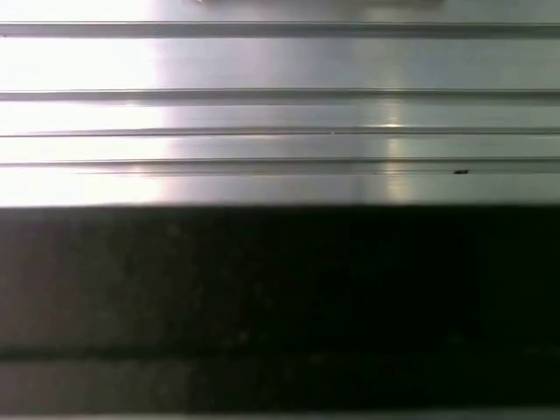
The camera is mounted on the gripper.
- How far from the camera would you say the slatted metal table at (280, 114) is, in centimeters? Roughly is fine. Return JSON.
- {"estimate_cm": 20}
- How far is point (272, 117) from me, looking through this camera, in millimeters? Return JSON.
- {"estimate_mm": 198}
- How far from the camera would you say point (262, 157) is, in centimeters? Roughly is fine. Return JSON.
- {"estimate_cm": 20}
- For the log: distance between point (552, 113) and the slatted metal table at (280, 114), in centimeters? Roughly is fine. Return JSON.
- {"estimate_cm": 16}
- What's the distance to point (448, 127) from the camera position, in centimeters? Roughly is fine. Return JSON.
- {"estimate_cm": 20}
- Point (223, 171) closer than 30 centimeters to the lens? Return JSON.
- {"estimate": true}
